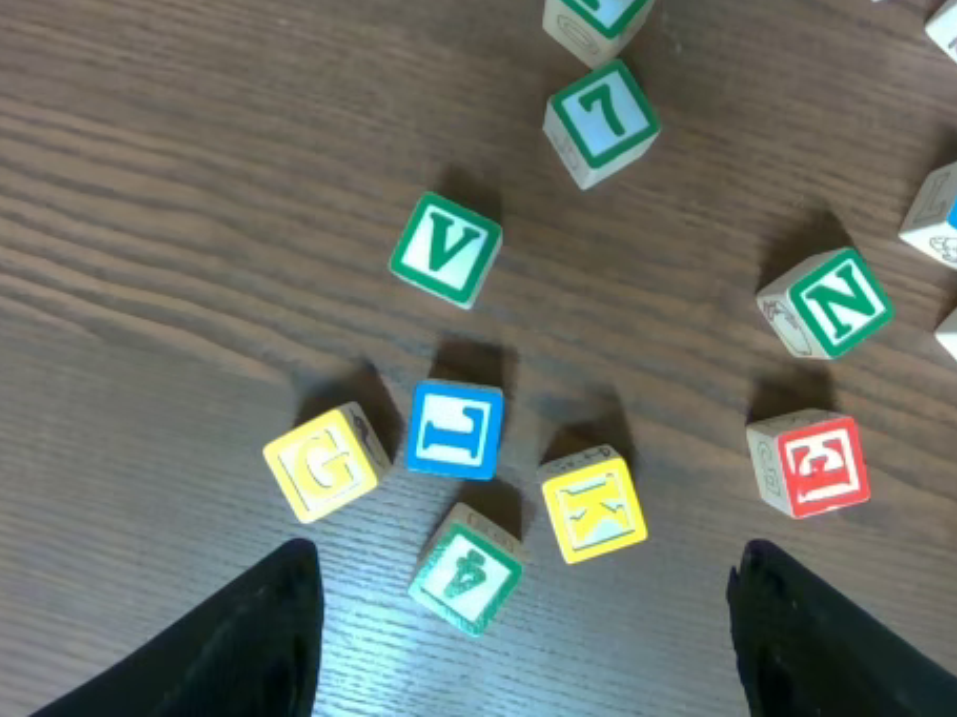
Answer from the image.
(1) how wide would u say the yellow block located at (589, 495) is
[A] 6 centimeters
[B] 3 centimeters
[C] 24 centimeters
[D] 12 centimeters
Solution: B
(2) Do you know how wide the blue block located at (459, 411) is?
[A] 11 centimeters
[B] 6 centimeters
[C] 2 centimeters
[D] 3 centimeters
Solution: D
